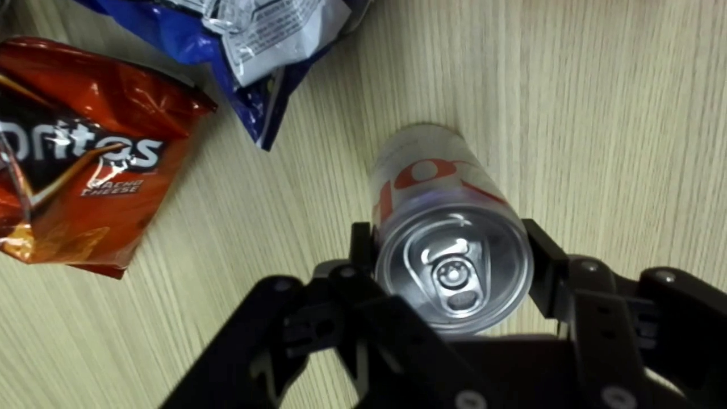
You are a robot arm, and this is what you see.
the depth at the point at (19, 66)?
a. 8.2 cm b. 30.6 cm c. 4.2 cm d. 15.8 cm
d
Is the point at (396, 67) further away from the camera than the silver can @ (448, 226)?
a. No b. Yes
b
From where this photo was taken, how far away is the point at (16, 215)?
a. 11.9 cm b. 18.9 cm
b
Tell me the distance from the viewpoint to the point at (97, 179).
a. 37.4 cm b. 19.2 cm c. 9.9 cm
b
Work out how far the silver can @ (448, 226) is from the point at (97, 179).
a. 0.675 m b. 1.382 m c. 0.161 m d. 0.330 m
c
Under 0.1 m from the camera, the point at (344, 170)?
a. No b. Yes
a
